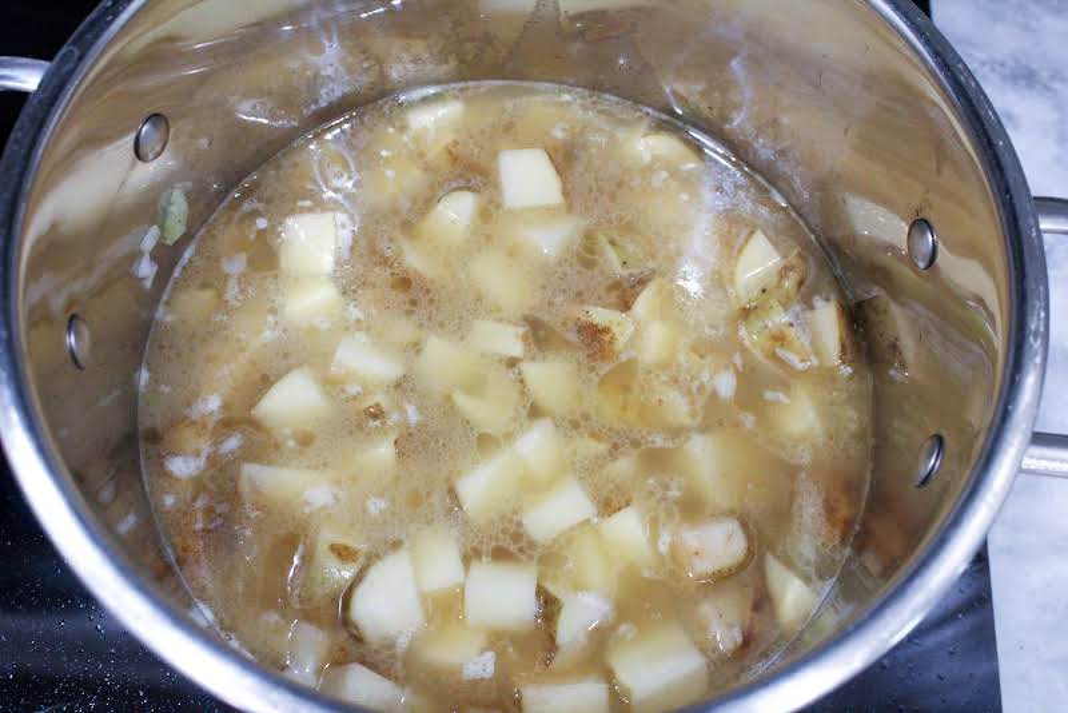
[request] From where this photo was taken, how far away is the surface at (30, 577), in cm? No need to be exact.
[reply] 48 cm
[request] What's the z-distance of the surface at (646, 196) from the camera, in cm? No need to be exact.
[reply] 51 cm
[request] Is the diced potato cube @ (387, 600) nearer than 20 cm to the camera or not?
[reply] no
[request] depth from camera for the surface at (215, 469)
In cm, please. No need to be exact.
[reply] 47 cm
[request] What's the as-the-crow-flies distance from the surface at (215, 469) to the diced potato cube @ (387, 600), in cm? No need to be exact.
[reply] 7 cm
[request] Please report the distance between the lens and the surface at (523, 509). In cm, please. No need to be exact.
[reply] 46 cm
